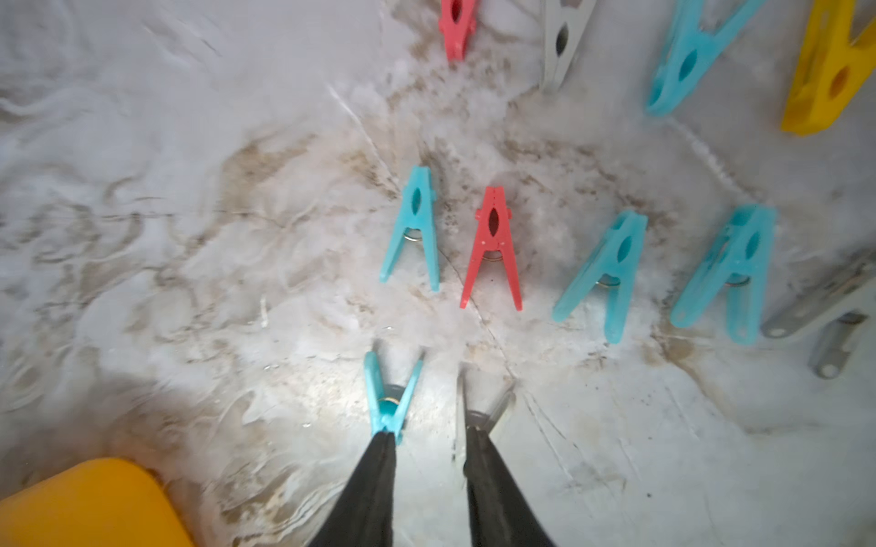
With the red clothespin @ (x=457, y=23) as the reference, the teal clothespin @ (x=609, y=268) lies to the right in the picture.
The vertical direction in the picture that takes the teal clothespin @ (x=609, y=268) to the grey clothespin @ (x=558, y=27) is up.
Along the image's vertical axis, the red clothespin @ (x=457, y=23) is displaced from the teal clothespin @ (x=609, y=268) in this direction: up.
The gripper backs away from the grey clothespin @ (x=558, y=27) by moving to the left.
